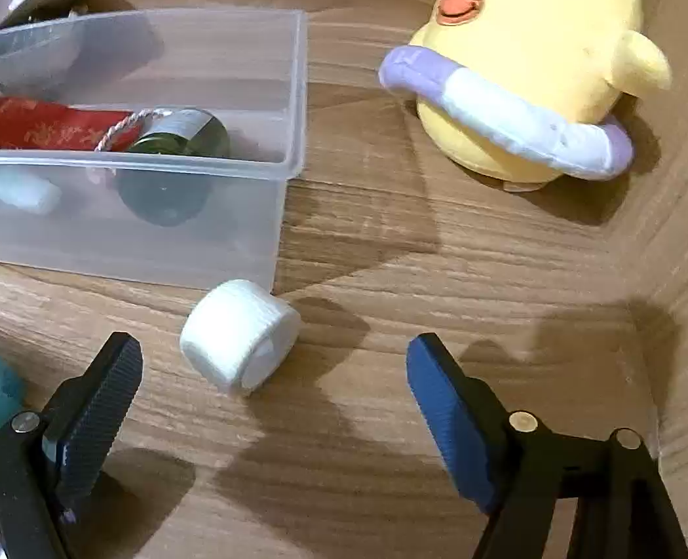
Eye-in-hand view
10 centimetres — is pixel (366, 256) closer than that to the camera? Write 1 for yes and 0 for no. 0
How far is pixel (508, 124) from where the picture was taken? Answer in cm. 15.9
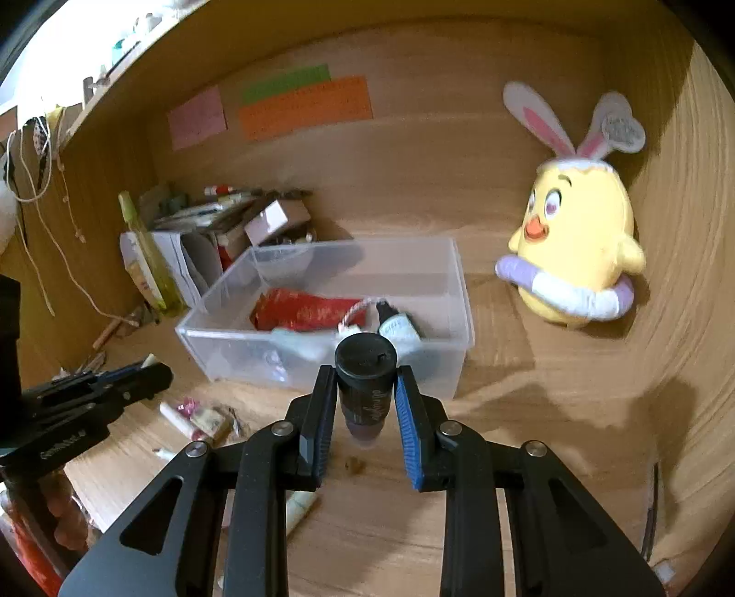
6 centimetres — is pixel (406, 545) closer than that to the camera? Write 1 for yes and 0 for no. 0
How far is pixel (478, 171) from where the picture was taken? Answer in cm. 31.7
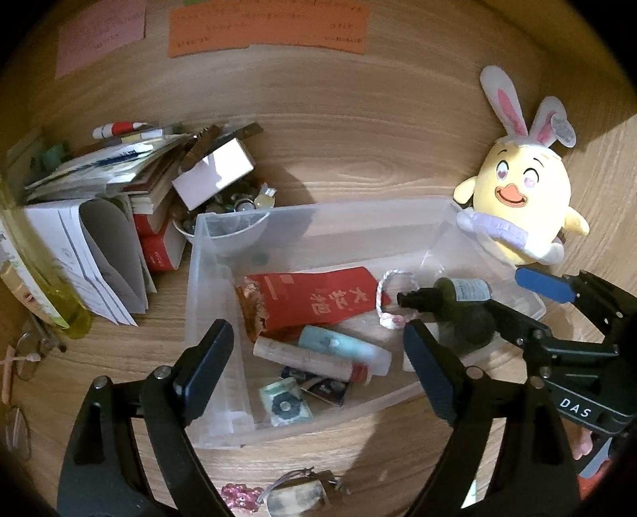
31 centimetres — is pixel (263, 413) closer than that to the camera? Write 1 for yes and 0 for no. 1
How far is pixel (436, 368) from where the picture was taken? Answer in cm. 7.5
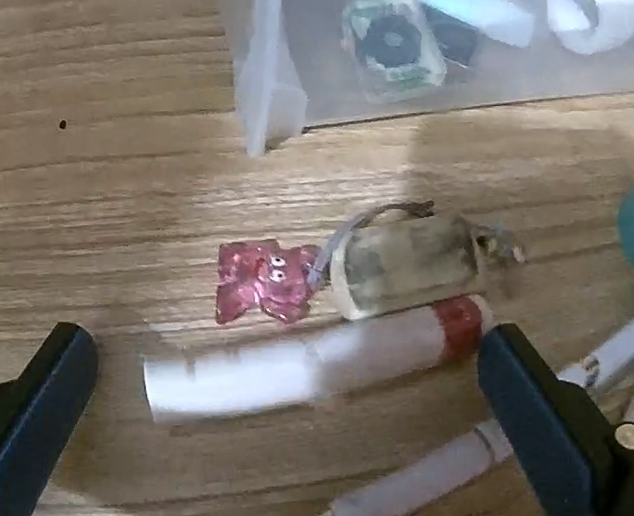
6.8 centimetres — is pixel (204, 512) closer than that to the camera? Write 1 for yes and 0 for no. 0
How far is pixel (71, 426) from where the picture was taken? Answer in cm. 9.2
